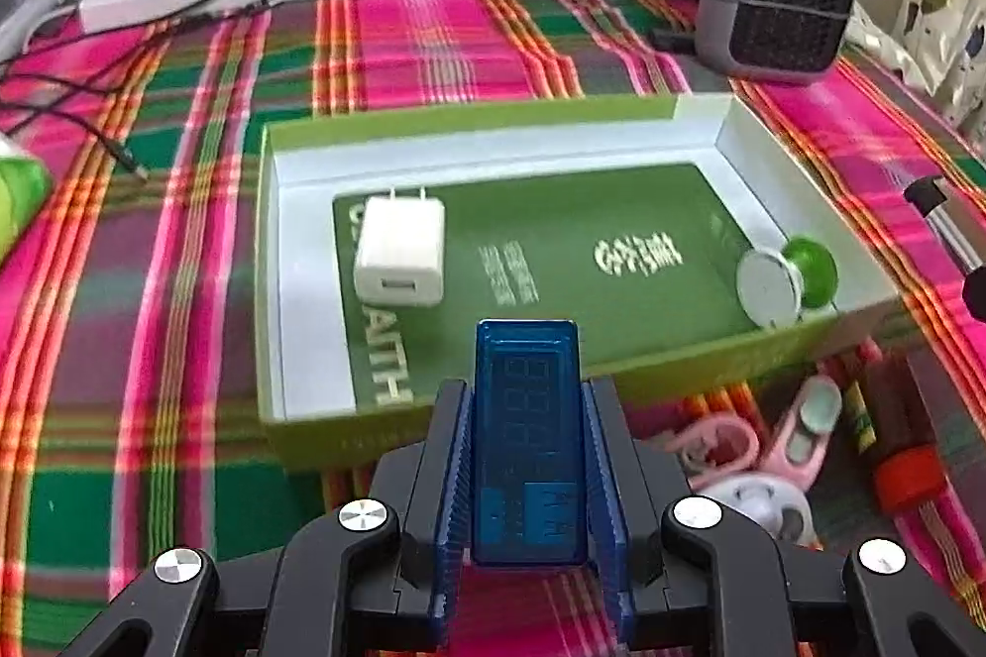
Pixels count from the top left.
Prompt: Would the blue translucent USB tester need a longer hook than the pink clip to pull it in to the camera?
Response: no

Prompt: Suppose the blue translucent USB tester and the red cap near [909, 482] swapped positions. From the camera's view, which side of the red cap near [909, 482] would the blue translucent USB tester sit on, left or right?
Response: right

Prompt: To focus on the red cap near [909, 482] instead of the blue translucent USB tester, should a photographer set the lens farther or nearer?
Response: farther

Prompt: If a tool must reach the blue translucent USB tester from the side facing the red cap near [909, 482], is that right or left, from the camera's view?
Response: right

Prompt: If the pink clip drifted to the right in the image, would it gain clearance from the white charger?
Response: yes

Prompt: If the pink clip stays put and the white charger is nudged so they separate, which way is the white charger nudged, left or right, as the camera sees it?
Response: left

